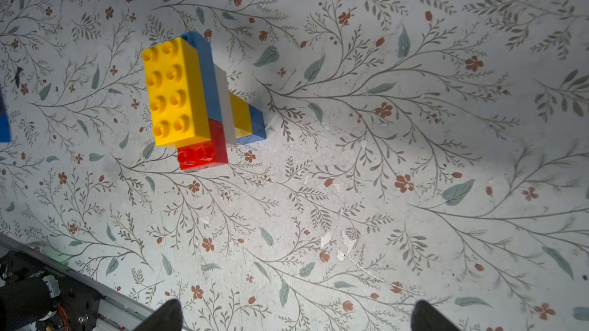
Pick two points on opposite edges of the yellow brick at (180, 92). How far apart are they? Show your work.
True size ≈ 3.5 cm
Opposite edges: (149, 97), (202, 89)
Size in the image = √((202 - 149)² + (97 - 89)²) = 54 px
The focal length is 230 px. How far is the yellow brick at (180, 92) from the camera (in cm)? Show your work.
Distance = focal length · true size / size in the image = 230 · 3.5 / 54 = 14.9 cm
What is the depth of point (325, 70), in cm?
26.6
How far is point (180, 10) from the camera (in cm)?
31.2
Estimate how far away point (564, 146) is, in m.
0.214
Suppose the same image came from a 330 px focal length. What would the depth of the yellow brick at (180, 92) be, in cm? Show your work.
Distance = focal length · true size / size in the image = 330 · 3.5 / 54 = 21.4 cm
